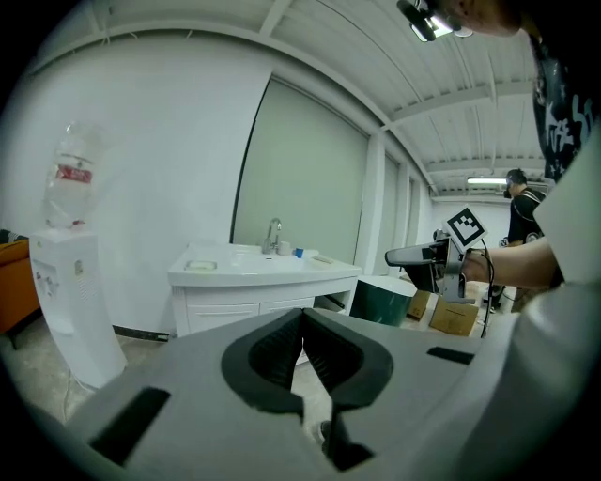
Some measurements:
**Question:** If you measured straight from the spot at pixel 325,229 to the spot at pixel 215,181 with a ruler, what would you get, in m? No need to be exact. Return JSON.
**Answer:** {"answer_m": 1.09}

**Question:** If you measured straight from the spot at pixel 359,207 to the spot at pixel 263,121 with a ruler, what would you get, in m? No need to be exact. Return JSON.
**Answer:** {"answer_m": 1.45}

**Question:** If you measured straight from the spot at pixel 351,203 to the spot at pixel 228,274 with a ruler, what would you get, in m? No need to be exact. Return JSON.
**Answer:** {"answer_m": 1.59}

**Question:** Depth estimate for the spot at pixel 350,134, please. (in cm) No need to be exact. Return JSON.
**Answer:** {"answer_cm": 157}

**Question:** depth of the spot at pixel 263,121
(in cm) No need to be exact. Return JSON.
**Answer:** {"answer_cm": 103}

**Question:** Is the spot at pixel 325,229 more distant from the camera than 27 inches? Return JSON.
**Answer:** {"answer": true}

